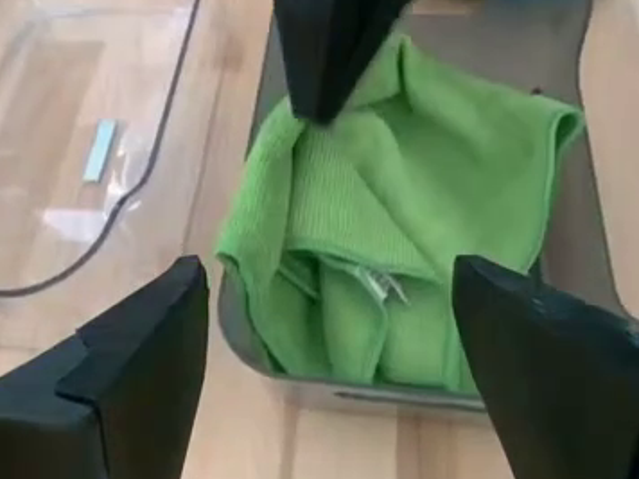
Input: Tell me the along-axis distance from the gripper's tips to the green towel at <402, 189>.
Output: About 134 mm along the axis.
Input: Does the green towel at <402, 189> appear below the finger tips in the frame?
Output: No.
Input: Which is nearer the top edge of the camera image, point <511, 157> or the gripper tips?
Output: Point <511, 157> is nearer the top of the camera image than the gripper tips.
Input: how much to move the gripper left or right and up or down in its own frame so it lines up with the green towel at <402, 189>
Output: It's 44 mm right and 28 mm down in the gripper's frame.
